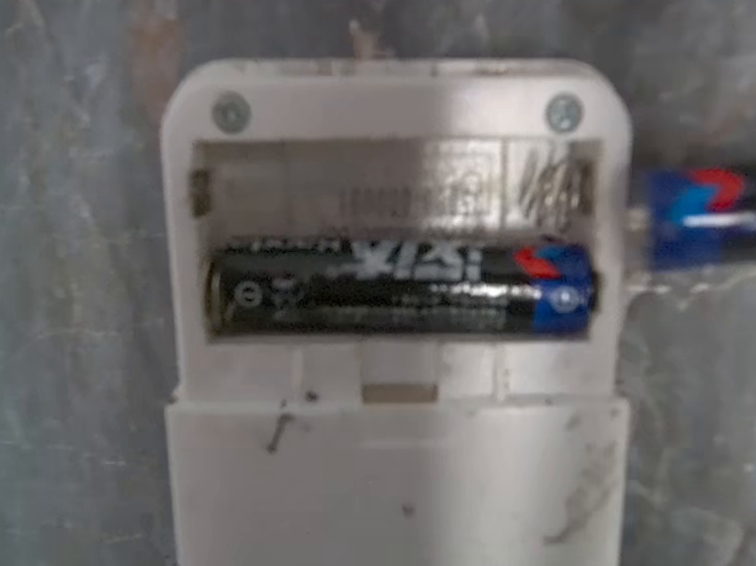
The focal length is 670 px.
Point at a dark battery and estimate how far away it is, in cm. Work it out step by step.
Pixel: (283, 285)
Edges: (205, 286), (597, 288)
Size in the image = √((597 - 205)² + (288 - 286)²) = 392 px
Real size ≈ 4.5 cm
Depth = focal length × real size / size in the image = 670 × 4.5 / 392 = 7.7 cm
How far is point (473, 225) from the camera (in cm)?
7.8
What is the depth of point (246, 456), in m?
0.078
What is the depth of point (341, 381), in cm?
7.8
